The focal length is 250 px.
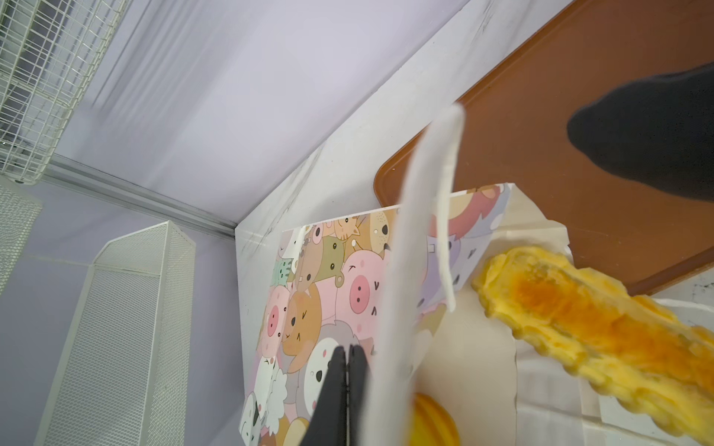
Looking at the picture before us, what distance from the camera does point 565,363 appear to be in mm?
171

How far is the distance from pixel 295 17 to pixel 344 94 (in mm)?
142

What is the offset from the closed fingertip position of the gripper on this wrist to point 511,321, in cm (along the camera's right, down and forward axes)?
(11.2, 1.5, 7.8)

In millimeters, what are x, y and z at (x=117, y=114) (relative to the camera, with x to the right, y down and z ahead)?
(-374, -158, 404)

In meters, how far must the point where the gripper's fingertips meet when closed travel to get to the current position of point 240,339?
0.479

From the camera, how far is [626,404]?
0.498 ft

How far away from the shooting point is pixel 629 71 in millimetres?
245

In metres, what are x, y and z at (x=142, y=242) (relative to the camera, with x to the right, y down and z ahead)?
(-0.306, 0.032, 0.370)

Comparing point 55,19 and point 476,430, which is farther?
point 55,19

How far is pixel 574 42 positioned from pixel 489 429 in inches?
15.39

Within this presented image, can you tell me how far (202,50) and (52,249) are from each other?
0.354 metres

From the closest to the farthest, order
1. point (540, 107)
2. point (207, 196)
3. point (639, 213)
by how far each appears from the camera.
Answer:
point (639, 213) < point (540, 107) < point (207, 196)

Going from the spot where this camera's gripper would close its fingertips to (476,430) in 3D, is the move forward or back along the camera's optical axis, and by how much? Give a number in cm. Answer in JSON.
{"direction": "forward", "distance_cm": 13.8}

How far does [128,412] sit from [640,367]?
0.510 metres

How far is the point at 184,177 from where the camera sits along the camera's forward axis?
0.518m

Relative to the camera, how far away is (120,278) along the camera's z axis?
1.280 feet

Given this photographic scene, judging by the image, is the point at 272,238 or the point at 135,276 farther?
the point at 272,238

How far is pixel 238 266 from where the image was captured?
1.834 ft

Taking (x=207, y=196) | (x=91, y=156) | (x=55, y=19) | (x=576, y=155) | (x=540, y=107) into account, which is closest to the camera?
(x=576, y=155)

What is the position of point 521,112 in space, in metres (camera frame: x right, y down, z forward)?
(0.199, -0.116, 0.291)

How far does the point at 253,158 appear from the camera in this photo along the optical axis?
531 millimetres

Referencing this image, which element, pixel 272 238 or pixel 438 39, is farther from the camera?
pixel 272 238

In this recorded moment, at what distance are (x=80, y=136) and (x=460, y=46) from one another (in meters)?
0.625

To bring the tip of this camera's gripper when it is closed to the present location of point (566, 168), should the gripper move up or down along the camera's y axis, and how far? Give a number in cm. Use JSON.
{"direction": "up", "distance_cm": 9.8}

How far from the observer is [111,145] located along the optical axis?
43.4 centimetres

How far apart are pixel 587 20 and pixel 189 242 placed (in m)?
0.582

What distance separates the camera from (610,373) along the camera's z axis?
0.153m
